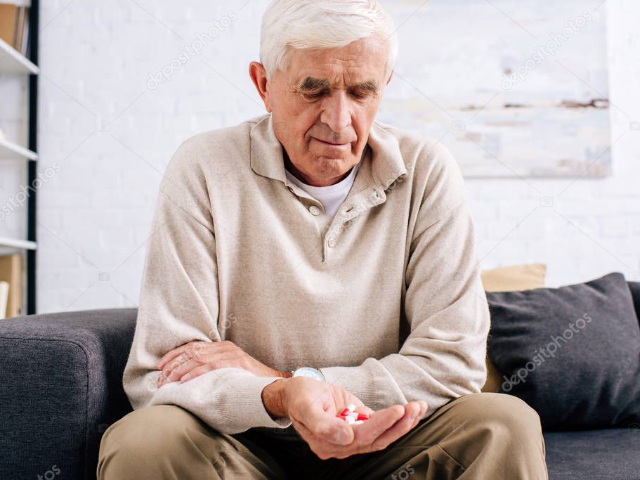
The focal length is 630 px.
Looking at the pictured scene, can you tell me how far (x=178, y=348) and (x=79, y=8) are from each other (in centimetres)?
175

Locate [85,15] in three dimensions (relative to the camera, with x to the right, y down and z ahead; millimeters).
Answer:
(-858, -822, 2335)

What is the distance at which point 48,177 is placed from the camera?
2306mm

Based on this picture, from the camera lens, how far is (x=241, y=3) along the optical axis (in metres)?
2.34

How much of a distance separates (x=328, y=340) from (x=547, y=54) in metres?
1.62

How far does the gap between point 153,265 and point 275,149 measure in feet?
1.09

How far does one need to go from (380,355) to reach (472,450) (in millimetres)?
321

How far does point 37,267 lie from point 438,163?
163 cm

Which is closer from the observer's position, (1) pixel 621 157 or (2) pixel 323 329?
(2) pixel 323 329

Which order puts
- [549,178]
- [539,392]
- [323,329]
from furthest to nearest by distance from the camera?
[549,178], [539,392], [323,329]

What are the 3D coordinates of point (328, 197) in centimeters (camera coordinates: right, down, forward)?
(2, -9, 127)

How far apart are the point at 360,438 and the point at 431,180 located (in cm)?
62

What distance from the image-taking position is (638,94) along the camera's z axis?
232 centimetres

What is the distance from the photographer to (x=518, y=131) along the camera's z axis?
2.27 m

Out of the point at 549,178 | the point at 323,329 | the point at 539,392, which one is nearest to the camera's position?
the point at 323,329

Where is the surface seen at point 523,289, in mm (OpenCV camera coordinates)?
(561, 137, 1735)

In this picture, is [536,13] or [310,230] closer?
[310,230]

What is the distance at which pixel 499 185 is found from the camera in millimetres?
2277

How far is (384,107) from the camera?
2.29m

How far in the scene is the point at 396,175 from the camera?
1.24m

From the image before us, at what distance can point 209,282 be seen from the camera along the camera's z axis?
3.83 ft

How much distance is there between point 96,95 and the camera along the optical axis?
231cm

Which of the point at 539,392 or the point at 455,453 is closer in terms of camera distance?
the point at 455,453
